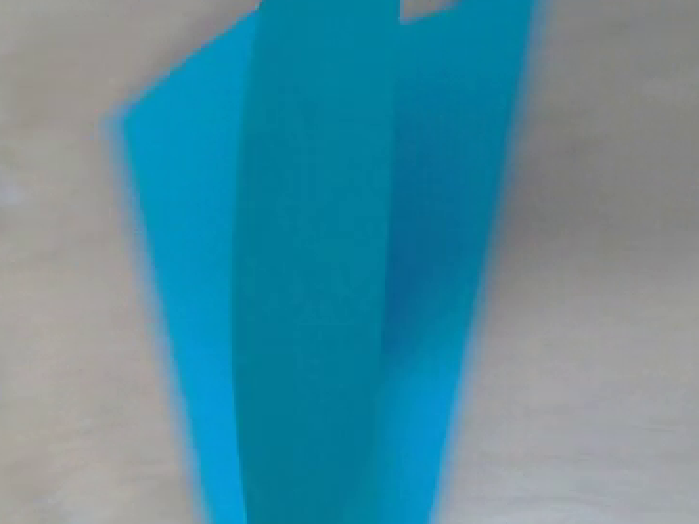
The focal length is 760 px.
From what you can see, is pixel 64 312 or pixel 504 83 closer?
pixel 504 83

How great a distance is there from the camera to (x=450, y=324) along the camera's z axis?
0.482 ft

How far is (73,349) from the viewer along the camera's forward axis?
0.162 metres

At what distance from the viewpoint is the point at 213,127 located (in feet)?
0.493

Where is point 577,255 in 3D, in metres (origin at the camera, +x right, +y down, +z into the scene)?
(0.041, -0.001, 0.142)

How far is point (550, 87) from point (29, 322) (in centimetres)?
11.8

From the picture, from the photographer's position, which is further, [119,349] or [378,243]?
[119,349]

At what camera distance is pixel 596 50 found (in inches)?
5.41

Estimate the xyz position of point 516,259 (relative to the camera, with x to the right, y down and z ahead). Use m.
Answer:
(0.030, 0.000, 0.144)

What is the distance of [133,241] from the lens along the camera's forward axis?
15.7 cm

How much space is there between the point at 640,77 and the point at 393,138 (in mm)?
42

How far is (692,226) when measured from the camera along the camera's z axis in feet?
0.453

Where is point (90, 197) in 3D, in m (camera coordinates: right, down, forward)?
(-0.055, -0.014, 0.157)

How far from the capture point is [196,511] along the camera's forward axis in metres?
0.162

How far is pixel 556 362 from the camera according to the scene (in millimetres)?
145

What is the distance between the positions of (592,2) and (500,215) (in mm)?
38

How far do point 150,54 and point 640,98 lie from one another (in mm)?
91

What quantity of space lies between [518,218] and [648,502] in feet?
0.191

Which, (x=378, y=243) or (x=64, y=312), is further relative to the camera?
(x=64, y=312)

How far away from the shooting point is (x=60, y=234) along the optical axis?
6.28 inches
